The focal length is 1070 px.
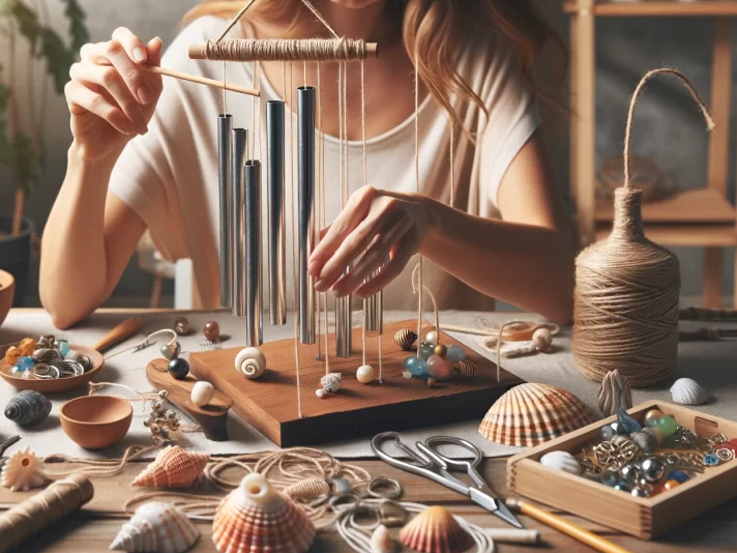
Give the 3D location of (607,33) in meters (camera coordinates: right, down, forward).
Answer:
(0.88, -0.90, 4.01)

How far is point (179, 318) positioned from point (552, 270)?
2.07 ft

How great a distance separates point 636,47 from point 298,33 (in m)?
2.29

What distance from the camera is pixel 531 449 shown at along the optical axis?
47.9 inches

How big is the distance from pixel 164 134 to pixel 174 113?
5 cm

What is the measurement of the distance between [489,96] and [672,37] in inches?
85.5

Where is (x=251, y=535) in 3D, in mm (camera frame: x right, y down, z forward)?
(-115, 254, 1043)

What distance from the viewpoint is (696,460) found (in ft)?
4.20

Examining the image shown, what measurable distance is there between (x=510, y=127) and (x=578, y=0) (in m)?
1.39

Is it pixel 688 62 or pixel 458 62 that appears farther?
pixel 688 62

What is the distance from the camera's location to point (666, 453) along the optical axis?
4.29ft

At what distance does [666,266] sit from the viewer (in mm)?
1517

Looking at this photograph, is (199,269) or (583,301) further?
(199,269)

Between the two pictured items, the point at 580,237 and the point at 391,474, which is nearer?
the point at 391,474

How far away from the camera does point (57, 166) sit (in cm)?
398

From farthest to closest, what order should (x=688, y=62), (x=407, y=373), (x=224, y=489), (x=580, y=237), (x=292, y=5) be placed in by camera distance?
(x=688, y=62) > (x=580, y=237) > (x=292, y=5) > (x=407, y=373) > (x=224, y=489)

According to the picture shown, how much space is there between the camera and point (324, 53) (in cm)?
134

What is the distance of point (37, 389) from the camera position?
57.7 inches

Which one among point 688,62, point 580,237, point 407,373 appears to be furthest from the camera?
point 688,62

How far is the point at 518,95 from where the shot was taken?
2073 mm

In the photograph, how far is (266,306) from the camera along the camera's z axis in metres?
2.13

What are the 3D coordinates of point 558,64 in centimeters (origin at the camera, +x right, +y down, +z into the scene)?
(40, -44, 227)

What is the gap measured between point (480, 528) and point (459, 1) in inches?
46.9
